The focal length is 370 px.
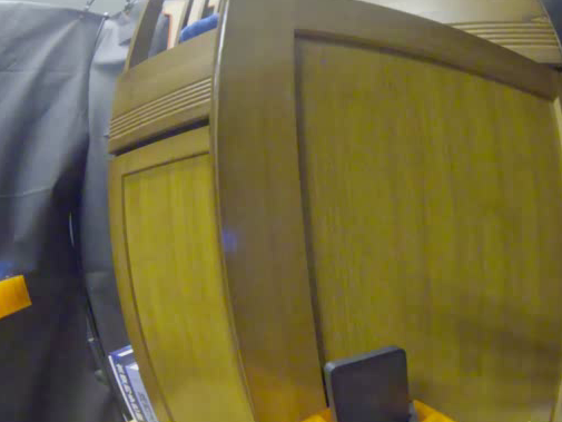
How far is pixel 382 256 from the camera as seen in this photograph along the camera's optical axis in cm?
15.6

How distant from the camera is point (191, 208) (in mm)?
397

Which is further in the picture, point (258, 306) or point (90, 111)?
point (90, 111)

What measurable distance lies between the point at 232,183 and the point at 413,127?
0.095m

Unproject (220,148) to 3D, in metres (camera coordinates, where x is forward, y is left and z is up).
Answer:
(0.141, 0.025, 0.028)

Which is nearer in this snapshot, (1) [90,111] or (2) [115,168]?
(2) [115,168]

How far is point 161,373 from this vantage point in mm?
439

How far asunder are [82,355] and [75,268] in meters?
0.244

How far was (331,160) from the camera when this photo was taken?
0.514 feet

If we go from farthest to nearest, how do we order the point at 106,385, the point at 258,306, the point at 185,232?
the point at 106,385
the point at 185,232
the point at 258,306

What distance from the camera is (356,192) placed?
0.158m

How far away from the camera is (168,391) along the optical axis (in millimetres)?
439

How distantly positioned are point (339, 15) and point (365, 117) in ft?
0.225

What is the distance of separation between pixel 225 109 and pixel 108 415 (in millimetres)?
1017

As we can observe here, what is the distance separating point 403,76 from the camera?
168 mm

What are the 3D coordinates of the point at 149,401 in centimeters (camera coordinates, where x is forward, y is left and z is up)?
(47.3, 23.2, -32.3)

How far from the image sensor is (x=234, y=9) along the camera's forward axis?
14.4 centimetres

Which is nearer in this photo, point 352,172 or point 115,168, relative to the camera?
point 352,172

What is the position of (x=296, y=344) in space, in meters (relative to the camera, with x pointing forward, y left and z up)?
(0.143, -0.004, -0.065)

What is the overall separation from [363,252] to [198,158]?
287 mm

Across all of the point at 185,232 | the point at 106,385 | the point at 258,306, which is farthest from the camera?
the point at 106,385

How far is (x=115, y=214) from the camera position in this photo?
1.500ft

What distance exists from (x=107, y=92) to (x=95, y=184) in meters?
0.279
